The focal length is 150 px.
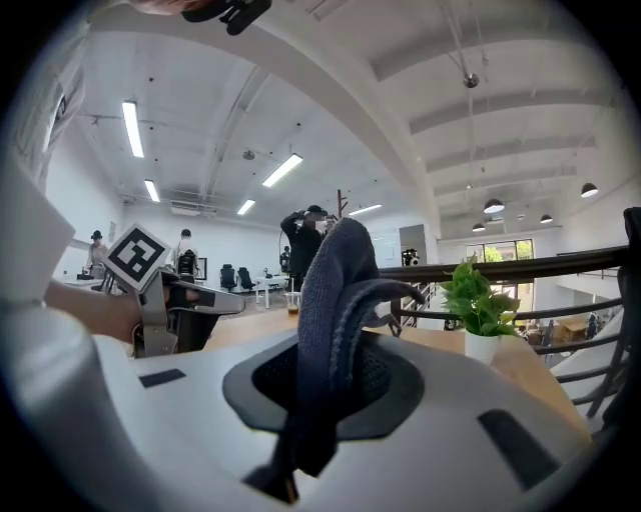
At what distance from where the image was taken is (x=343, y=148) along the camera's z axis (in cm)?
312.3

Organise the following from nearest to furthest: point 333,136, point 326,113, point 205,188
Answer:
point 326,113 → point 333,136 → point 205,188

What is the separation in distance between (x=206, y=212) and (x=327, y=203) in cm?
455.9

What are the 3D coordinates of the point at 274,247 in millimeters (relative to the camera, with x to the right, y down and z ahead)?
(-2142, -293, 6344)

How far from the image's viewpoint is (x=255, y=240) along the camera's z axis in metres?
5.879

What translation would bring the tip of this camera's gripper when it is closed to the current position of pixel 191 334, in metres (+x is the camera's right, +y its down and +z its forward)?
(-0.179, 0.060, 0.051)

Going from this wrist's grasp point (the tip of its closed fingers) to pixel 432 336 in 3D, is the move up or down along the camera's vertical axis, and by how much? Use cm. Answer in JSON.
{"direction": "down", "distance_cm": 26.0}

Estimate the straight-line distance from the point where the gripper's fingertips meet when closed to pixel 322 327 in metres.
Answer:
0.036

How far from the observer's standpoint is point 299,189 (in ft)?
16.037

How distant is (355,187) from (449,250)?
462.7 cm

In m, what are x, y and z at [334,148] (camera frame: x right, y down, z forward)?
(0.221, -2.484, 3.123)

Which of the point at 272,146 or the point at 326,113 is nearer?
the point at 326,113

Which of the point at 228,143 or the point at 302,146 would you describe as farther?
the point at 302,146

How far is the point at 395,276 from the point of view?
74.1 centimetres

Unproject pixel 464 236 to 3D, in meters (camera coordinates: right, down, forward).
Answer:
(5.649, -0.721, 4.828)

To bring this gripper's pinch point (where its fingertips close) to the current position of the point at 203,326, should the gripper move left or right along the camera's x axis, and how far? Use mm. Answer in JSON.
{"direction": "left", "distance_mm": 167}

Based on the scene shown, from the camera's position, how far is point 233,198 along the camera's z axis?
4843 mm

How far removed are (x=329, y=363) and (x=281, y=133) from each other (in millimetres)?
3632

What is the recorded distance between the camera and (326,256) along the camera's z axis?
0.084m

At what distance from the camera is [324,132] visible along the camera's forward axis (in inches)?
103.45

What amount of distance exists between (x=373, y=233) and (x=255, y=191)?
4602 millimetres

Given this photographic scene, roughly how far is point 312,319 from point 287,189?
538.2cm

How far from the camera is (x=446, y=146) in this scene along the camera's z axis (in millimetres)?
2576

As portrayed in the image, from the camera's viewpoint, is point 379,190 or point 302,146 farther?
point 379,190

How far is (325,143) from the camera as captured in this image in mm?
2940

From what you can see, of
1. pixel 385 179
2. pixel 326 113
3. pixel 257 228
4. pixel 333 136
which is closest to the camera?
pixel 326 113

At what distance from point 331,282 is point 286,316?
0.822 metres
